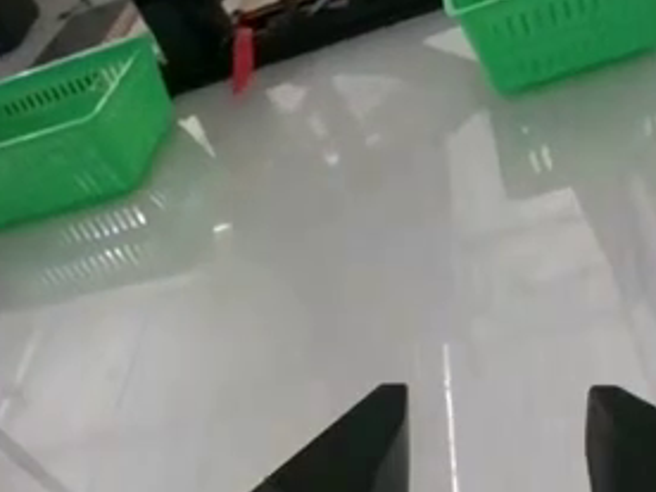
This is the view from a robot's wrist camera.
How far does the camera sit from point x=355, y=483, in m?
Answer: 0.074 m
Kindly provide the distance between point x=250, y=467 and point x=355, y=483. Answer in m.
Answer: 0.218 m
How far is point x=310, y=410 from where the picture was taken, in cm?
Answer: 29.2 cm
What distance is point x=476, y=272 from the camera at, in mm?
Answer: 313 mm
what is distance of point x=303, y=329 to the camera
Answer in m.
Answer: 0.330 m
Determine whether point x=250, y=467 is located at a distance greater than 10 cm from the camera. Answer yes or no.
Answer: Yes
